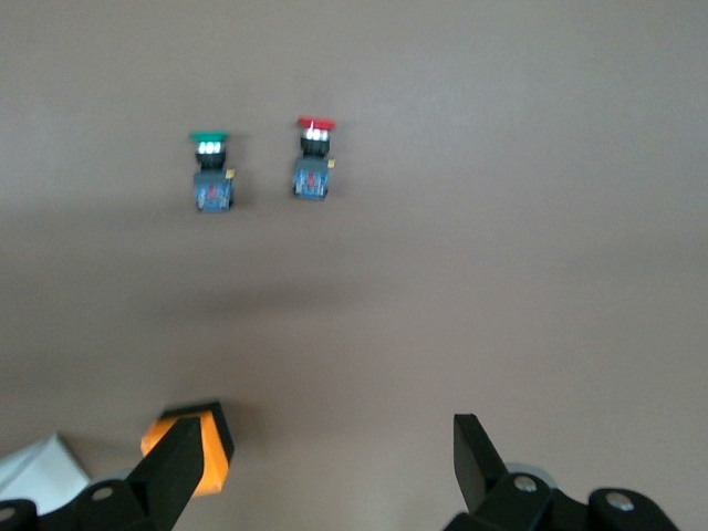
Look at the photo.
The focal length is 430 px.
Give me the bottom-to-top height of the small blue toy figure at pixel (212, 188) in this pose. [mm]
29 millimeters
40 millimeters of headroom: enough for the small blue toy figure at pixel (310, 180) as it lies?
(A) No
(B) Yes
B
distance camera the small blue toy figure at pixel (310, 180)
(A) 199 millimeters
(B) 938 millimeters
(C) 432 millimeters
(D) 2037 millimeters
C
